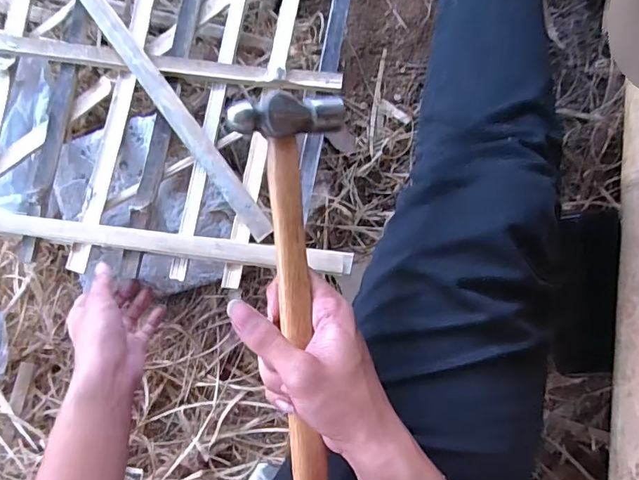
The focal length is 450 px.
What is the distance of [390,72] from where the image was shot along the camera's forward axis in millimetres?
594

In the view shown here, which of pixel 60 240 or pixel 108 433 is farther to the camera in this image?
pixel 60 240

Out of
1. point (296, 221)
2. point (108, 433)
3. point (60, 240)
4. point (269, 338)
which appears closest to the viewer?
point (269, 338)

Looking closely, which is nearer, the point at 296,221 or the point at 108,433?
the point at 296,221

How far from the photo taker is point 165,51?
539 mm

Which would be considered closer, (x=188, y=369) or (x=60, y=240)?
(x=60, y=240)

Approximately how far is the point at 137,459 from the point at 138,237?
0.292m

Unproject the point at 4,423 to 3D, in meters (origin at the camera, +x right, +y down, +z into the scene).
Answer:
(-0.397, 0.231, 0.539)

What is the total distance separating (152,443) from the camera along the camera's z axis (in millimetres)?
548

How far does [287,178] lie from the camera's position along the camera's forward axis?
30.5 cm

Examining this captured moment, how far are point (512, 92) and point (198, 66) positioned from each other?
1.078 feet

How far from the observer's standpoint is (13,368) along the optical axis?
566mm

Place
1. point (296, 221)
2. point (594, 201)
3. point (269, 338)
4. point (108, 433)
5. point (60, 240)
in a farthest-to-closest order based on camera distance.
point (594, 201) > point (60, 240) > point (108, 433) > point (296, 221) > point (269, 338)

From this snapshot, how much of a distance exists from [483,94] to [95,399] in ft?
1.368

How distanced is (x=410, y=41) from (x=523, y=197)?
1.137ft

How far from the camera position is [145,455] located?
21.72 inches

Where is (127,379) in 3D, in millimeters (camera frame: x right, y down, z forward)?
(-175, 126, 397)

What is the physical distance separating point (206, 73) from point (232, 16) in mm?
81

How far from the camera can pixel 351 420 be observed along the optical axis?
27.0 centimetres

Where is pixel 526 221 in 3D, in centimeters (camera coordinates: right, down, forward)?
(14.1, -1.2, 32.1)

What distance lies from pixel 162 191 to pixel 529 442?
43.0 cm

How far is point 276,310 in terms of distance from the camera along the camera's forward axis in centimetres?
31.2

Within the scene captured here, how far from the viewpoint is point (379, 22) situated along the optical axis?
0.597 m
